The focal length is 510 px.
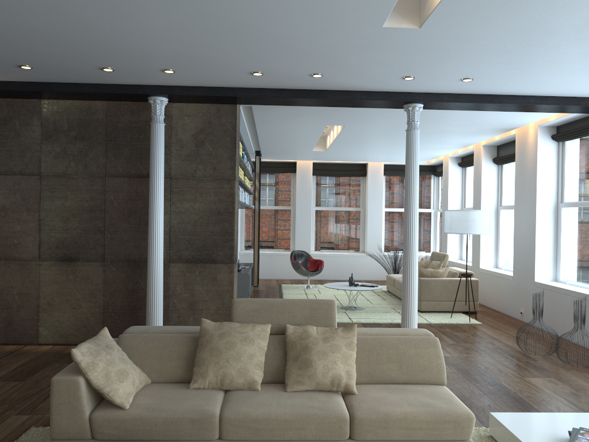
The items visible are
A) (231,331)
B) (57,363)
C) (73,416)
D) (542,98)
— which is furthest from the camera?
(542,98)

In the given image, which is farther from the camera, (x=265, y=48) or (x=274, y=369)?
(x=265, y=48)

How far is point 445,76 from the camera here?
16.8 feet

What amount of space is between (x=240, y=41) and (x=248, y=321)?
2.25 metres

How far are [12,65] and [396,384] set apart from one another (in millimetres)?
4589

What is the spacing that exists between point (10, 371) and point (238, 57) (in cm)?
376

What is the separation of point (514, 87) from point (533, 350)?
9.72 feet

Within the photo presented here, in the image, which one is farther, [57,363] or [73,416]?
[57,363]

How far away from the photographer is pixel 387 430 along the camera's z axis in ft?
10.1

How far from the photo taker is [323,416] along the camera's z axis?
3.08 meters

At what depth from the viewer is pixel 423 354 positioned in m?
3.70

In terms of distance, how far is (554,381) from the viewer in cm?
499

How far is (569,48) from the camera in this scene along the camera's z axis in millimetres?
4220

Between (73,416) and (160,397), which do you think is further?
(160,397)

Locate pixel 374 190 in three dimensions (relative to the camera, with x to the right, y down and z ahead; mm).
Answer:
(2030, -784, 12999)

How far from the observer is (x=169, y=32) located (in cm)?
401

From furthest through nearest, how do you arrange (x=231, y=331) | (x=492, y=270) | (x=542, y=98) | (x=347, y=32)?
1. (x=492, y=270)
2. (x=542, y=98)
3. (x=347, y=32)
4. (x=231, y=331)

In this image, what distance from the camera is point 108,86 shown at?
18.4ft

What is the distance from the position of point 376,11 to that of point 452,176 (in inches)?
336

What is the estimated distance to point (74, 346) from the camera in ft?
19.8

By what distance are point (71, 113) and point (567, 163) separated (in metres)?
6.82

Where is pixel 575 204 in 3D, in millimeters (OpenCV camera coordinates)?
(3964, -239, 7196)

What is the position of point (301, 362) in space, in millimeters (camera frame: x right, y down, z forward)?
(49, 969, 3486)
